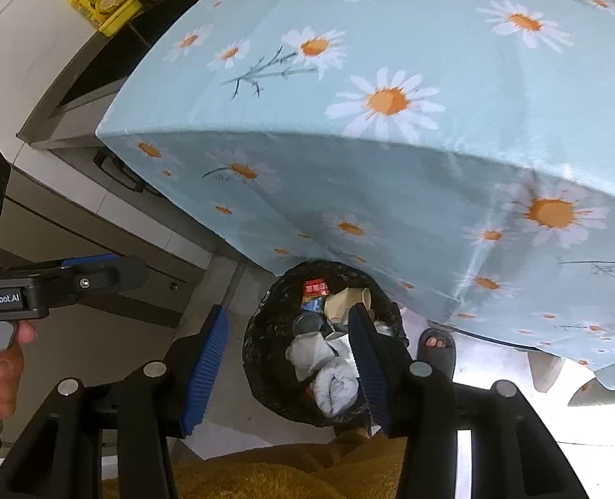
<question>Does the spot at pixel (411, 9) lie farther from the camera than the spot at pixel (469, 338)? Yes or no?</question>
<answer>No</answer>
<question>nearer the camera? the spot at pixel (373, 161) or the spot at pixel (79, 29)</question>
<answer>The spot at pixel (373, 161)</answer>
<question>Estimate the depth separation of the spot at pixel (186, 27) relative to the spot at pixel (199, 66).</question>
<answer>2.4in</answer>
<question>Report the point-to-point distance between the spot at pixel (186, 27) and the spot at pixel (79, 29).</question>
<answer>21.7in</answer>
<question>Would you say the spot at pixel (184, 237) lies more than 30in from where the camera is? Yes or no?</question>
<answer>Yes</answer>
<question>Let me check the distance from the spot at pixel (469, 338) to the spot at pixel (373, 161).</question>
<answer>34.5in</answer>
<question>What is the Euclidean distance between the spot at pixel (184, 237) and the spot at pixel (199, 66)?</question>
<answer>35.9in</answer>
